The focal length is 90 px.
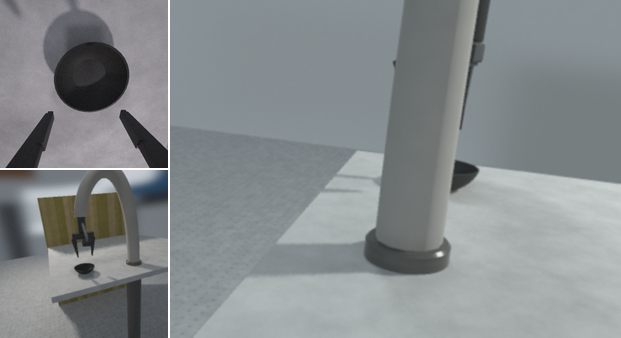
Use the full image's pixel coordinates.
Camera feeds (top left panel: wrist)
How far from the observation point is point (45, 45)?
156mm

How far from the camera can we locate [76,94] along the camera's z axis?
0.606 feet

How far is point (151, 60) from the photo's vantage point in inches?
7.19

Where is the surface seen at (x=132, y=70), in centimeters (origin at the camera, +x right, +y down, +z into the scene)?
(9.3, -2.6, 18.8)

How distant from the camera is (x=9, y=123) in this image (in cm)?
21.9

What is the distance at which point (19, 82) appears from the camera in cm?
17.9

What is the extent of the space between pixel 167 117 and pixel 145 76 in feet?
0.460

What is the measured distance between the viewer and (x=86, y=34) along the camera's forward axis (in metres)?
0.155

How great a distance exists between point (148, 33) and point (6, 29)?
0.228m

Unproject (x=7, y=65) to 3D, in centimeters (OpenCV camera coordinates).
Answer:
(-13.8, -3.3, 16.4)

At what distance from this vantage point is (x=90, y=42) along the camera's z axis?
128 millimetres

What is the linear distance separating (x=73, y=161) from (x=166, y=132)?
28.5cm

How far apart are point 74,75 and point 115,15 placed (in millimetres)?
115

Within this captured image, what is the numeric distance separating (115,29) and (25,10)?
140mm

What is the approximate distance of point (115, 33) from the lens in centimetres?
15.8

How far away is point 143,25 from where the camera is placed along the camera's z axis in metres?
0.157

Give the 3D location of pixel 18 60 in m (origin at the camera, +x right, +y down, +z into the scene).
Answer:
(-0.117, -0.042, 0.162)
